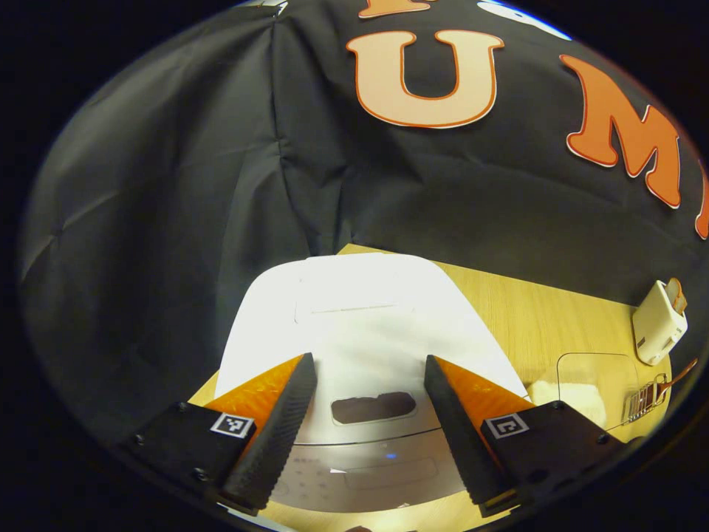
closer to viewer the spot at pixel <190, 226> vs the spot at pixel <481, 276> = spot at pixel <190, 226>
depth of the spot at pixel <383, 149> (centimeters) = 44.0
true distance the spot at pixel <491, 253> to the spot at pixel <383, 149> (centimeters) = 36.3
the spot at pixel <440, 112> depth (centimeters) = 31.6
distance camera to the spot at pixel <314, 148> (centimeters) = 51.8
Distance (the spot at pixel <314, 148>, the spot at pixel <190, 226>) (centimeters) = 37.2
Euclidean distance the spot at pixel <481, 276> to the spot at pixel <440, 112> (centimeters) = 44.1
